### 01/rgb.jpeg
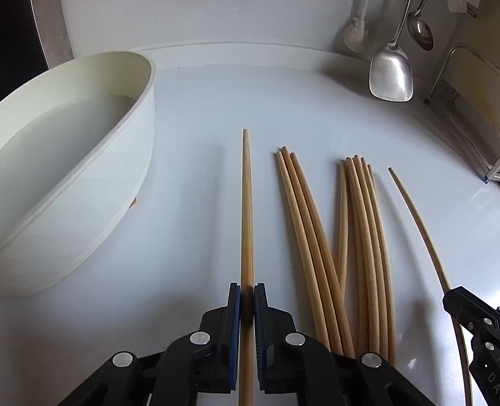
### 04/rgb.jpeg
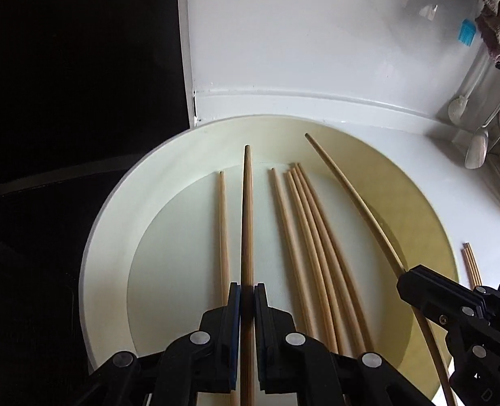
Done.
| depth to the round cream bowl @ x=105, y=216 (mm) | 155 |
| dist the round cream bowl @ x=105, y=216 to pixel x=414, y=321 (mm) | 276 |
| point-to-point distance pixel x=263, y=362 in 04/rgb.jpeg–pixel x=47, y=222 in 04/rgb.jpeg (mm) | 301 |
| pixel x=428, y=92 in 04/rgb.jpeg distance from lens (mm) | 323 |
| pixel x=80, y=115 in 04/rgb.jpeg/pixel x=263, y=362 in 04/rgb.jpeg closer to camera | pixel x=263, y=362 in 04/rgb.jpeg |
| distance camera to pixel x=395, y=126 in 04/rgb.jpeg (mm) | 380 |
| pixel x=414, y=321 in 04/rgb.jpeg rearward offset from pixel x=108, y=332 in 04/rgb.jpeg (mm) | 46 |
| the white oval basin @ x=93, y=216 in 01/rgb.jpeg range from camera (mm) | 128 |
